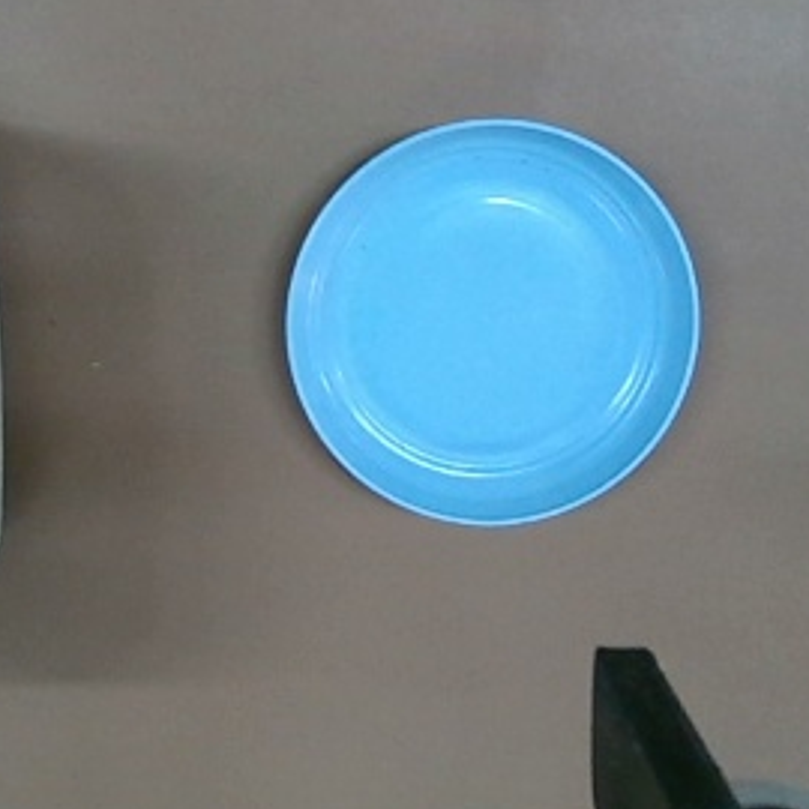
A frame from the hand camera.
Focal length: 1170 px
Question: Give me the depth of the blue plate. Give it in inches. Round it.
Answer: 22 inches.

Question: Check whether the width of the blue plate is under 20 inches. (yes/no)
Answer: Yes.

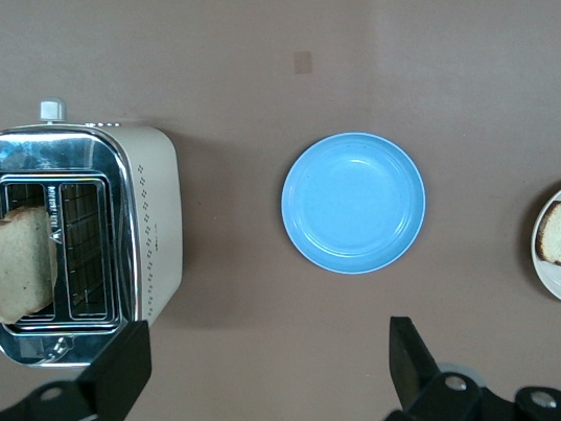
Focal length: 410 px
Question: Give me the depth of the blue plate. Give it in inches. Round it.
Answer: 22 inches.

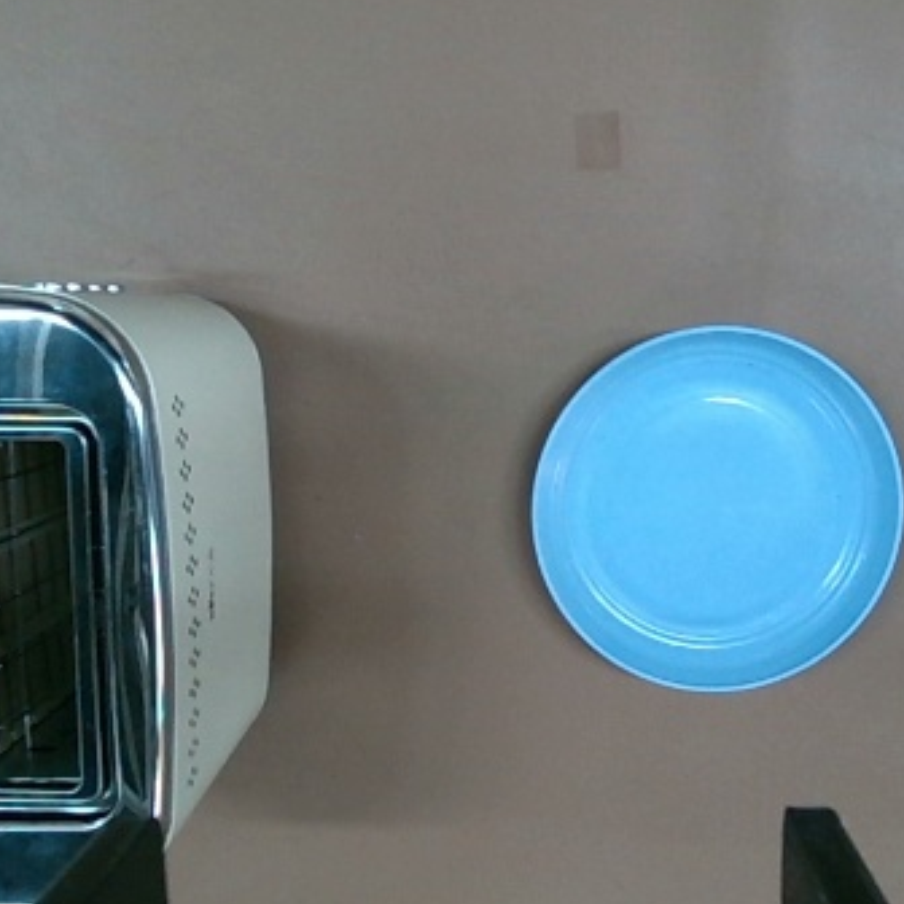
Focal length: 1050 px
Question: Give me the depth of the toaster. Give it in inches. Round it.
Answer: 15 inches.

